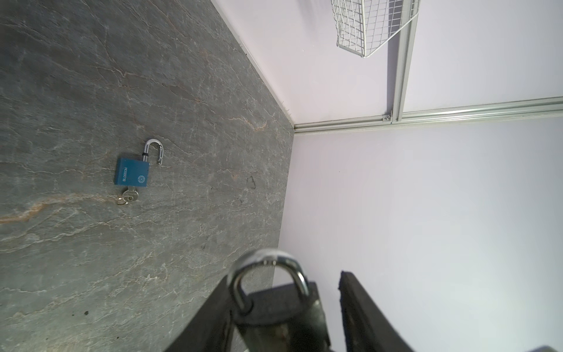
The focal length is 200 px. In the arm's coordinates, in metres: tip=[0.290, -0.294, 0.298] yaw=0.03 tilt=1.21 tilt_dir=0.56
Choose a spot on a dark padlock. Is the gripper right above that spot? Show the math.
Dark padlock: pixel (274, 309)
Going straight down, the gripper lands at: (31, 230)
Offset right in the picture ~ -0.023 m (as if seen from straight overhead; perspective puts the point's pixel right of the landing spot)
Offset up in the picture ~ 0.005 m (as if seen from straight overhead; perspective puts the point's pixel below the landing spot)
Picture right, in the arm's axes = (cos(yaw), sin(yaw)) = (cos(0.03), sin(0.03)) = (1.000, 0.030)
Picture up, in the arm's axes = (-sin(yaw), cos(yaw)) = (-0.030, 1.000)
Move = offset right * picture right + offset up * picture up = -0.023 * (1.000, 0.030) + 0.005 * (-0.030, 1.000) = (-0.023, 0.004) m
New position = tip + move = (0.290, -0.294) + (-0.023, 0.004) = (0.267, -0.290) m
Distance to move = sqrt((-0.023)**2 + 0.004**2) = 0.023 m
Lined up (within 0.02 m)? 0.023 >= 0.02, so no
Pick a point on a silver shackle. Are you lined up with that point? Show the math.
Silver shackle: pixel (259, 255)
Going straight down, the gripper lands at: (31, 230)
Offset right in the picture ~ -0.024 m (as if seen from straight overhead; perspective puts the point's pixel right of the landing spot)
Offset up in the picture ~ 0.022 m (as if seen from straight overhead; perspective puts the point's pixel below the landing spot)
Picture right, in the arm's axes = (cos(yaw), sin(yaw)) = (cos(0.03), sin(0.03)) = (1.000, 0.030)
Picture up, in the arm's axes = (-sin(yaw), cos(yaw)) = (-0.030, 1.000)
Move = offset right * picture right + offset up * picture up = -0.024 * (1.000, 0.030) + 0.022 * (-0.030, 1.000) = (-0.025, 0.021) m
New position = tip + move = (0.290, -0.294) + (-0.025, 0.021) = (0.265, -0.273) m
Distance to move = sqrt((-0.025)**2 + 0.021**2) = 0.033 m
Lined up (within 0.02 m)? 0.033 >= 0.02, so no
